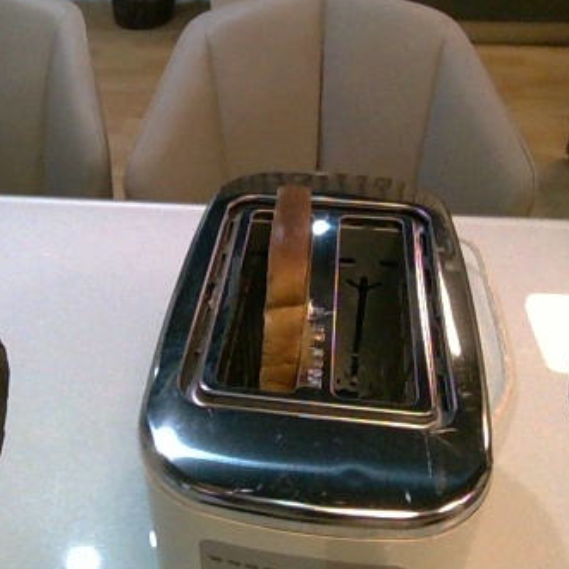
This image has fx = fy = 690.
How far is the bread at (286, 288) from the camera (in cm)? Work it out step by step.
Actual span ≈ 2.0 cm
Edges: (267, 287), (309, 290)
Span in pixels = sqrt((309 - 267)^2 + (290 - 287)^2) = 42 px
Depth = focal length * actual span / span in pixels = 690 * 2.0 / 42 = 32.9 cm
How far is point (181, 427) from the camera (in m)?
0.283
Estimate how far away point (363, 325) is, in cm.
45.9
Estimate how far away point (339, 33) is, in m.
0.884
